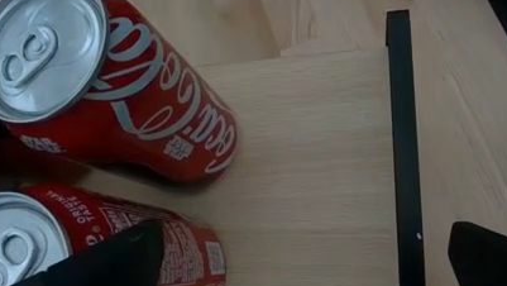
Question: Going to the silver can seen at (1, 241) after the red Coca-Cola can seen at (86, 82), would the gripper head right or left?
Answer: left

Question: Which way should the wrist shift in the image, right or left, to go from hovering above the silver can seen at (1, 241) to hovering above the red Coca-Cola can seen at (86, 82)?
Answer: right

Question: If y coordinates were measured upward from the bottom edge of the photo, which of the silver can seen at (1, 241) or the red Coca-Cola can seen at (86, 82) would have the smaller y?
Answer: the silver can

